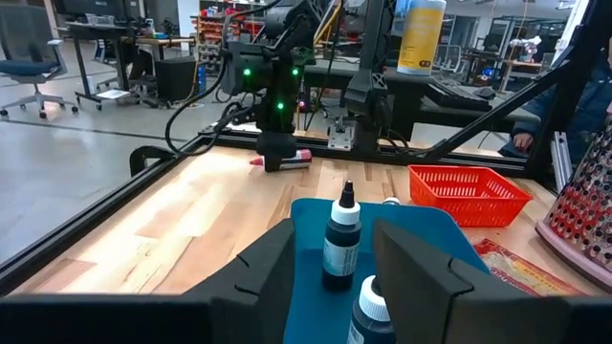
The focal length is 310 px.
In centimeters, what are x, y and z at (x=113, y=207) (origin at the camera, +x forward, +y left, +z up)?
(42.8, 27.2, -4.6)

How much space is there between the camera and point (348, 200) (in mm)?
295

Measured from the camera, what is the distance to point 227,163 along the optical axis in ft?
1.991

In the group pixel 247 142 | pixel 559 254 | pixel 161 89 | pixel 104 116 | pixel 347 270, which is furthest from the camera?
pixel 161 89

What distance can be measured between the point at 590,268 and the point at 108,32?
4343 mm

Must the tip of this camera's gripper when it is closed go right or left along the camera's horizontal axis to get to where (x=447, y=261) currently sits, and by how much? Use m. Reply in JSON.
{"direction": "right", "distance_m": 0.022}

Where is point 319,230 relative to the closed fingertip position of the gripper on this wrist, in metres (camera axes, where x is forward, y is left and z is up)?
(0.269, -0.003, -0.049)

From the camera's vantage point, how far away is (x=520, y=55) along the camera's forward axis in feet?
14.042

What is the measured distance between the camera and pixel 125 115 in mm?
3612

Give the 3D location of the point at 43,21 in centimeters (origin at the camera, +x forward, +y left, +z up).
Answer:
(320.6, 277.1, 160.3)

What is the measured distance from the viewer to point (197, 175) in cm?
55.3

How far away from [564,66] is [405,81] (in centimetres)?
42.3

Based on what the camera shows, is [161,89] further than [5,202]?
Yes

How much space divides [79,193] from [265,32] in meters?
2.159

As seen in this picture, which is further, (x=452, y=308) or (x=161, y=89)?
(x=161, y=89)

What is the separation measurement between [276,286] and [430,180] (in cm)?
50.6

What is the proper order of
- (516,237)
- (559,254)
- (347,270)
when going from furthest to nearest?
1. (516,237)
2. (559,254)
3. (347,270)

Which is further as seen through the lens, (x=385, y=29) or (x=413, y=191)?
(x=385, y=29)

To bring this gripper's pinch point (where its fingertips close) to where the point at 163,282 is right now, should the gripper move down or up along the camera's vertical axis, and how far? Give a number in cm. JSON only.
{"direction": "down", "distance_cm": 9.3}

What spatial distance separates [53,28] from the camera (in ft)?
10.770

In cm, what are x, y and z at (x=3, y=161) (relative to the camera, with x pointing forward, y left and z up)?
(236.5, 235.3, 10.7)

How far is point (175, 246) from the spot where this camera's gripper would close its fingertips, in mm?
324

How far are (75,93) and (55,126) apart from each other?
0.844 metres

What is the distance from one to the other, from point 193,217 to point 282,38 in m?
0.289

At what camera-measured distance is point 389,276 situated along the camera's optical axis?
91 millimetres

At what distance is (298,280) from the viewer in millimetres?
336

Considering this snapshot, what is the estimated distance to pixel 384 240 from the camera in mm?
94
